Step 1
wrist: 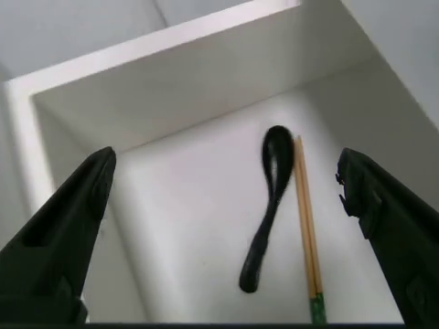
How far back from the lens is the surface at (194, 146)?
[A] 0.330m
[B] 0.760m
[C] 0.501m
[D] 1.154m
A
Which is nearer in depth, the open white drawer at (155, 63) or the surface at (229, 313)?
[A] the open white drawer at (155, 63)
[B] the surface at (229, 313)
A
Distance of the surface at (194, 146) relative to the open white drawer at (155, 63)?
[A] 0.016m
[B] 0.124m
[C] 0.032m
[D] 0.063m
B
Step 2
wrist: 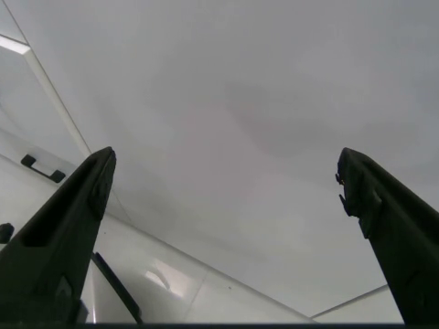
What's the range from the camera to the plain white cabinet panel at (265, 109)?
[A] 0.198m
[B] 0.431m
A
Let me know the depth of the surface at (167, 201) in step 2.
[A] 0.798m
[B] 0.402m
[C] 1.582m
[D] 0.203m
B
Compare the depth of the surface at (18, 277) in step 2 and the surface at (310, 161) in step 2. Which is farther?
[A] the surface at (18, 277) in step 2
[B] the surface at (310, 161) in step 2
B
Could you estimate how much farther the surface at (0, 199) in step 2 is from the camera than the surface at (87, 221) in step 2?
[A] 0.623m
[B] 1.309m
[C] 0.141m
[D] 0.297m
A
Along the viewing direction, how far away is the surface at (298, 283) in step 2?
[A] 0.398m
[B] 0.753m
A
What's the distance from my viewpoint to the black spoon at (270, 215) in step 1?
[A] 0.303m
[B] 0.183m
A
